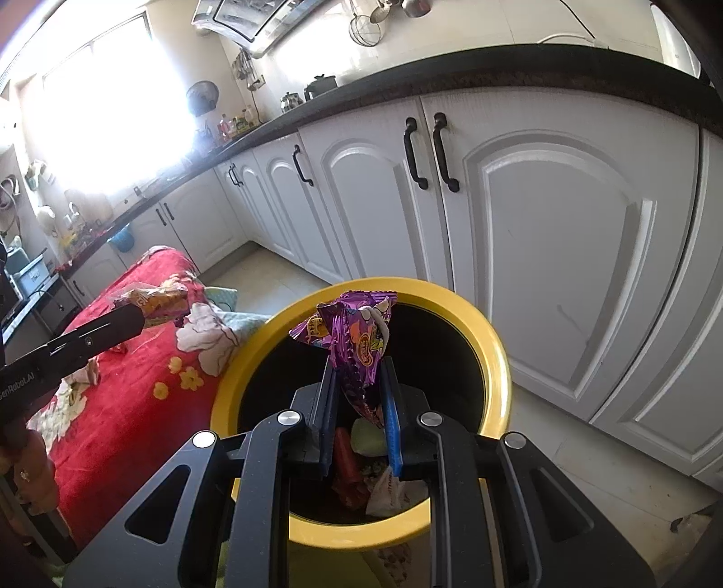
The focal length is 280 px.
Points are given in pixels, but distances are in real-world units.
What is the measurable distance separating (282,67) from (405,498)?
6.447 ft

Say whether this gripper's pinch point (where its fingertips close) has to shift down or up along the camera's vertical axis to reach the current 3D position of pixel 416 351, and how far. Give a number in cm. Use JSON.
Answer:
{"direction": "down", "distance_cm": 2.8}

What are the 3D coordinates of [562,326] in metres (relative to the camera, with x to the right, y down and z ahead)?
(0.338, 0.050, 0.371)

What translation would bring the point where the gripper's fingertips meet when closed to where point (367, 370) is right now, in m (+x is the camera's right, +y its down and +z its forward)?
(0.002, -0.009, -0.028)

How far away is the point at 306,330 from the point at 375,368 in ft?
0.145

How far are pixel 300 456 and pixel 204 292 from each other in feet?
1.126

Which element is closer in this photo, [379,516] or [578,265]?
[379,516]

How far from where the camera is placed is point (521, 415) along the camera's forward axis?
537 mm

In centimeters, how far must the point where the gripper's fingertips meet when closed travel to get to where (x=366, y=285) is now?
19.4

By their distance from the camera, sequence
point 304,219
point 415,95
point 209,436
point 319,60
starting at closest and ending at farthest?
point 209,436, point 415,95, point 304,219, point 319,60

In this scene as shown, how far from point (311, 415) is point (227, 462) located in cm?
3.1

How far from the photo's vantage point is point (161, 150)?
1.542 meters

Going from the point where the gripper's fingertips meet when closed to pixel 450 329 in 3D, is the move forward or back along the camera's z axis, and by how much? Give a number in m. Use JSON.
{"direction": "forward", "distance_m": 0.130}

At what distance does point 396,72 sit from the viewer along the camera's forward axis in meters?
0.296

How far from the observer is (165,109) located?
4.635 ft

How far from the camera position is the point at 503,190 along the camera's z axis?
332 mm

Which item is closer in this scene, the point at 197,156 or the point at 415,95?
the point at 415,95

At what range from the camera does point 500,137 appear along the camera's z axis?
281 mm

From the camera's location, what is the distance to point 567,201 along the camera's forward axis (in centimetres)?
26.0

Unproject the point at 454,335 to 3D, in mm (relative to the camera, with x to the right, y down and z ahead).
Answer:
(92, 37, 255)

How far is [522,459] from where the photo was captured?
0.056 m

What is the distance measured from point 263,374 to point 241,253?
1708 millimetres

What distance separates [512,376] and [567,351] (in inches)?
7.21

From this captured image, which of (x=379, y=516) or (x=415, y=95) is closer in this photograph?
(x=379, y=516)

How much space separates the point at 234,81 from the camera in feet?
5.316

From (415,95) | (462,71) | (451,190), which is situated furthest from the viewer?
(451,190)

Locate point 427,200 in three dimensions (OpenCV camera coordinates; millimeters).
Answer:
(120, -171, 460)
